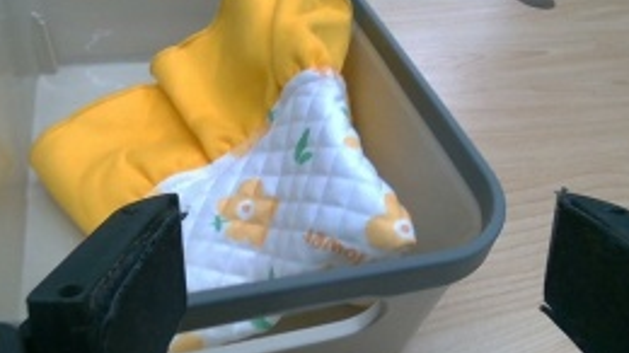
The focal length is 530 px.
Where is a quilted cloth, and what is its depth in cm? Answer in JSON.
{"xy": [231, 134], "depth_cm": 25.3}
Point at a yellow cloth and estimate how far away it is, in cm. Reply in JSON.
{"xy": [156, 129], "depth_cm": 27.0}
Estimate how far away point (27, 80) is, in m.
0.31
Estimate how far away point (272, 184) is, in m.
0.23
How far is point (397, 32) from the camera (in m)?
0.46
